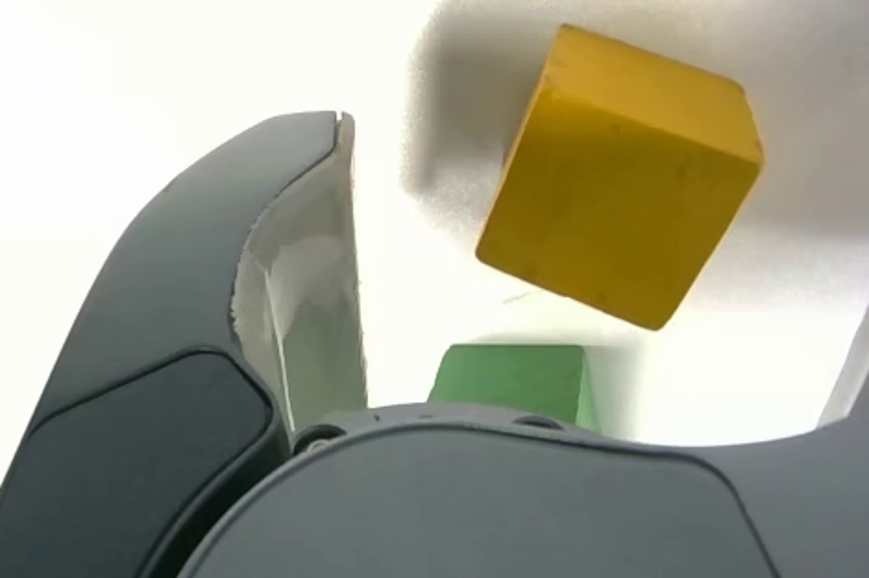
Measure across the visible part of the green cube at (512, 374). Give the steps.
Physical size: about 4.2 cm
Edge pixels: (441, 362), (588, 388)
Size in the image = sqrt((588 - 441)^2 + (388 - 362)^2) = 149 px
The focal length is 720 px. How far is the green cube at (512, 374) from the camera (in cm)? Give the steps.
Depth = focal length * physical size / size in the image = 720 * 4.2 / 149 = 20.3 cm
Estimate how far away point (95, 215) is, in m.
0.238
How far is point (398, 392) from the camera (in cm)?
22.8
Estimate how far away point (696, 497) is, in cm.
5.4
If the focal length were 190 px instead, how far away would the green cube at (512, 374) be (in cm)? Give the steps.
Depth = focal length * physical size / size in the image = 190 * 4.2 / 149 = 5.4 cm
